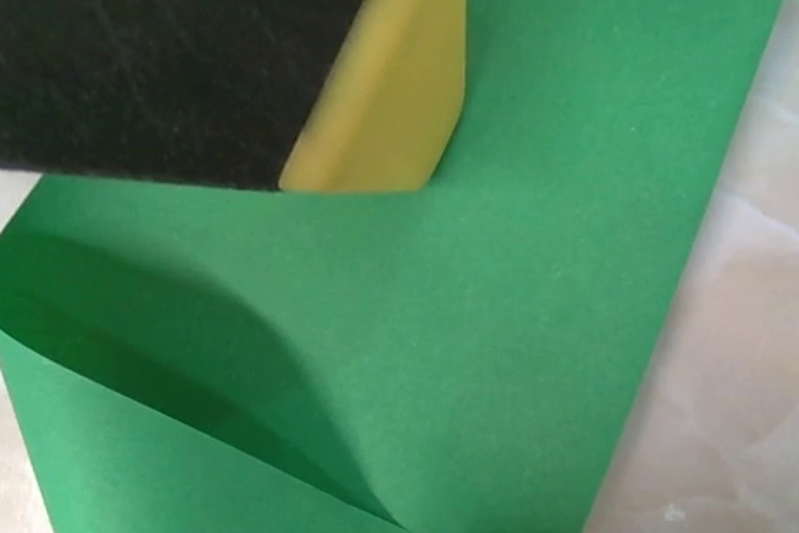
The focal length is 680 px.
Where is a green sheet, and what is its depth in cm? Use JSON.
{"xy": [280, 397], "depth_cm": 10.1}
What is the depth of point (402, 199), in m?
0.099
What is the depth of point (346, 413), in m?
0.099
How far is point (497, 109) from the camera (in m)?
0.097
